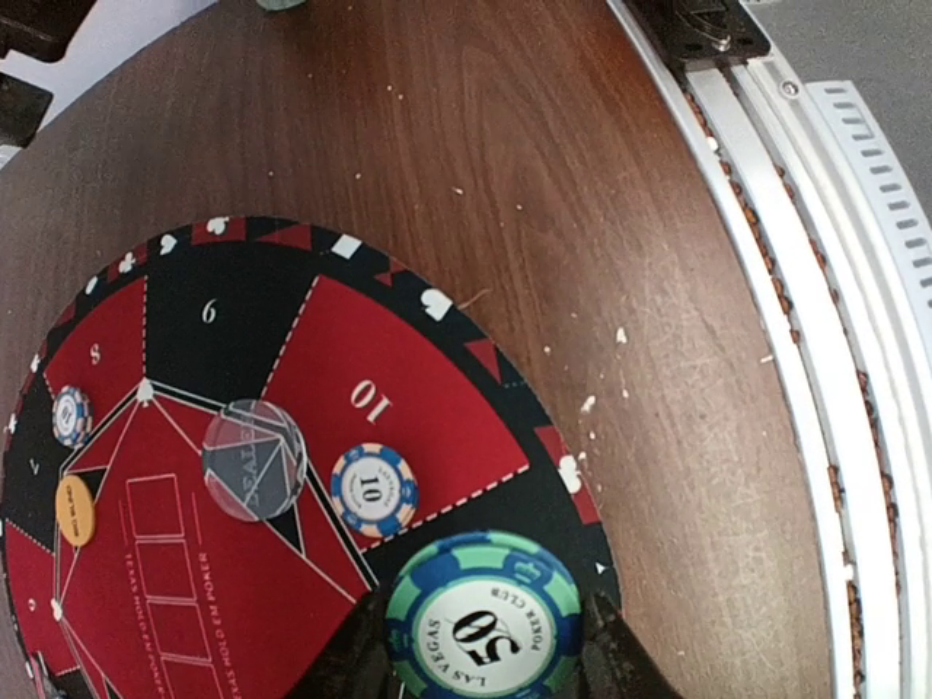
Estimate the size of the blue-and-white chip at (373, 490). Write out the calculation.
True size ≈ 4.2 cm
Edges: (359, 446), (389, 536)
Size in the image = √((389 − 359)² + (536 − 446)²) = 95 px
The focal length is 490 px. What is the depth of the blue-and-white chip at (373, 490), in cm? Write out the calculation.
Depth = focal length × true size ÷ size in the image = 490 × 4.2 ÷ 95 = 21.7 cm
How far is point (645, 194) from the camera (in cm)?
21.6
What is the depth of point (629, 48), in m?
0.231
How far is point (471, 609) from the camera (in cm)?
8.5
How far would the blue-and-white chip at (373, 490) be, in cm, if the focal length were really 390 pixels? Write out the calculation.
Depth = focal length × true size ÷ size in the image = 390 × 4.2 ÷ 95 = 17.2 cm
